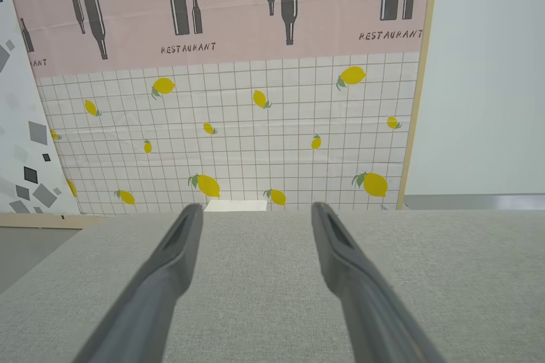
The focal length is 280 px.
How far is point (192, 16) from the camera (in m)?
0.819
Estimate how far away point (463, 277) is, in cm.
30.0
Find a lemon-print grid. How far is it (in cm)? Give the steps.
Position in the image: (258, 156)
Endpoints: (56, 144), (407, 130)
Span in the image = √((407 - 56)² + (144 - 130)²) = 351 px
True span ≈ 125.8 cm
Depth = focal length × true span / span in the image = 280 × 125.8 / 351 = 100.4 cm
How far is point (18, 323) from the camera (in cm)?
30.5
